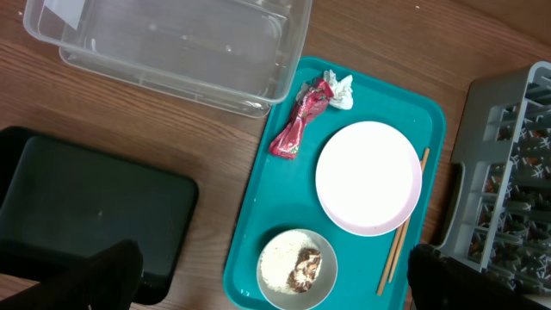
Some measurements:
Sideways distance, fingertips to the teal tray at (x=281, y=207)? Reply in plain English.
Seen from the wrist camera, the teal tray at (x=281, y=207) is offset from the fingertips by 10 mm to the right.
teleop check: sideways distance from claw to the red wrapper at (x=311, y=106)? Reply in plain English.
Laterally, the red wrapper at (x=311, y=106) lies away from the gripper tips by 53 mm to the right.
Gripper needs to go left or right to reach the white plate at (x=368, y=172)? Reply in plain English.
Relative to the gripper, the white plate at (x=368, y=172) is on the right.
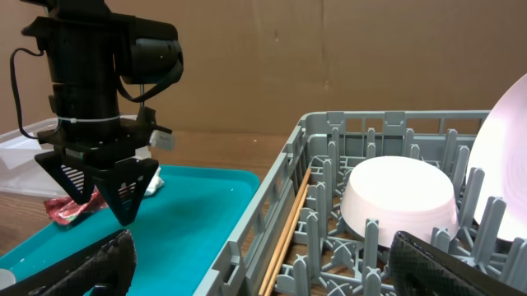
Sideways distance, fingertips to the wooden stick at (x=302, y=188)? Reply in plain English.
Seen from the wrist camera, the wooden stick at (x=302, y=188) is offset from the fingertips by 60 mm to the right.
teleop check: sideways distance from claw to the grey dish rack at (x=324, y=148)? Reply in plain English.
Laterally, the grey dish rack at (x=324, y=148) lies away from the gripper tips by 112 mm to the right.
